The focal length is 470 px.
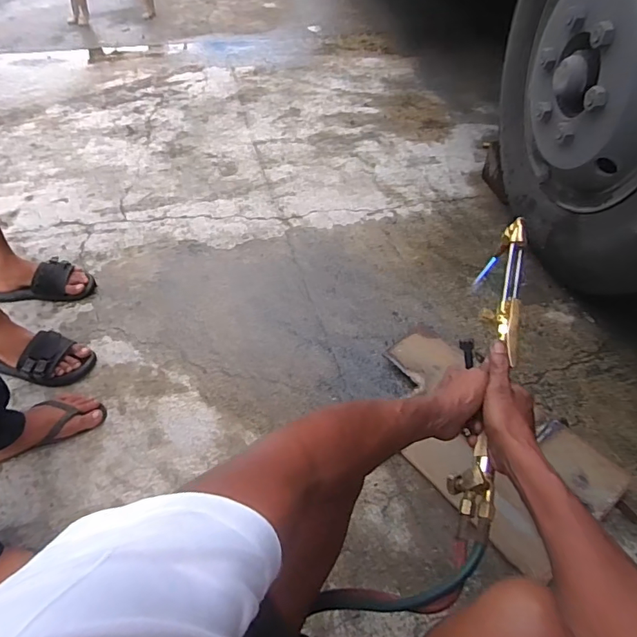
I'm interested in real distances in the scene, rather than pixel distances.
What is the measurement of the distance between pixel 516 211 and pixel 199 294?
35.51 inches

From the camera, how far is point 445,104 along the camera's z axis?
1.90 metres

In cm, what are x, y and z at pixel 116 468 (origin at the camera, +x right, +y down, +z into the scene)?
(-38.2, 28.3, 88.2)

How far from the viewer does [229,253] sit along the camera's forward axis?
1.31 m

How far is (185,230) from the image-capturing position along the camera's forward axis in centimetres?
139.2

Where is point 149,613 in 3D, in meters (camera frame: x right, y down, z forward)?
(-0.062, 0.109, 0.173)

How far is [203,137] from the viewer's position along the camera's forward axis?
1.79 m

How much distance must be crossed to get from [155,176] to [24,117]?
822mm

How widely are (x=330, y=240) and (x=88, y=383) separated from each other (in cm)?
72.4

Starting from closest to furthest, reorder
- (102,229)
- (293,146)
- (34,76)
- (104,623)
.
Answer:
(104,623), (102,229), (293,146), (34,76)

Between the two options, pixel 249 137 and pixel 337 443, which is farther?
pixel 249 137

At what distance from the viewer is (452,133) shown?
5.727 feet

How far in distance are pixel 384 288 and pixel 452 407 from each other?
68.5cm

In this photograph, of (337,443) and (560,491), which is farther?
(560,491)

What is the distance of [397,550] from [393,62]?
2200 millimetres

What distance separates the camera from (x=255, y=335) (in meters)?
1.09

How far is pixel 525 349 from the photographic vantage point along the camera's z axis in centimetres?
101.7

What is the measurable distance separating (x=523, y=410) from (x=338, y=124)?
1.57 metres

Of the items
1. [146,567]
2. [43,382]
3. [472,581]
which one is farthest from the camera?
[43,382]

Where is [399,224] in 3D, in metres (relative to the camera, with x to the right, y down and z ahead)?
(0.237, -0.277, 1.369)

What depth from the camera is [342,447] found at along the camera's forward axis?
0.38 meters

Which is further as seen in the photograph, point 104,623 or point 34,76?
point 34,76

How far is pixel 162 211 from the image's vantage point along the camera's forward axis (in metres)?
1.47
